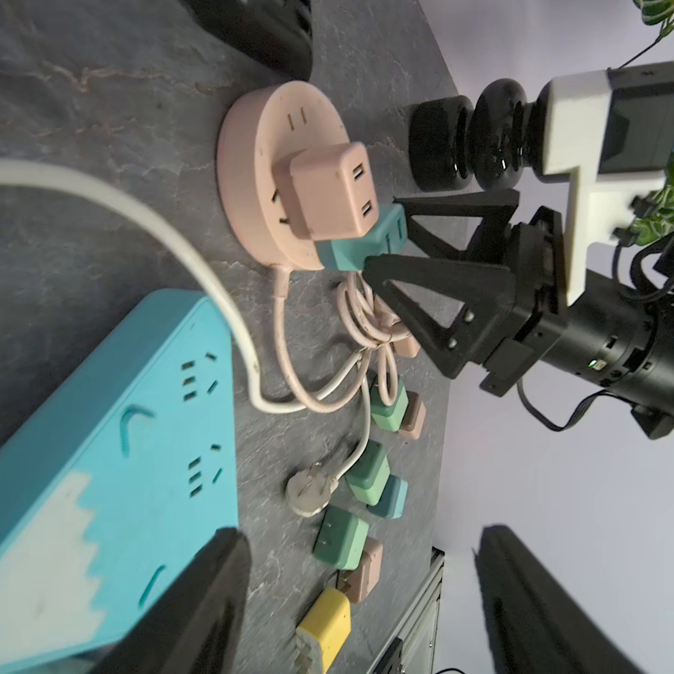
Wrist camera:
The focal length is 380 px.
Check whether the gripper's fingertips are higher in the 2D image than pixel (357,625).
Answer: Yes.
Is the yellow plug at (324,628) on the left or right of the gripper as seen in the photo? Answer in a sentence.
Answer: To grasp the yellow plug at (324,628), the jaws have to slide left.
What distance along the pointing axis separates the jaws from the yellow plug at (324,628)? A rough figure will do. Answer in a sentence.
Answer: In the pointing direction, the distance still to close between the jaws and the yellow plug at (324,628) is 11 cm.
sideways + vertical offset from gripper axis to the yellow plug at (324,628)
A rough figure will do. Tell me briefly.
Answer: Move the gripper 3 cm left and 25 cm down.
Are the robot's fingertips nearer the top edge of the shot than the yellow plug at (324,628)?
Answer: Yes.
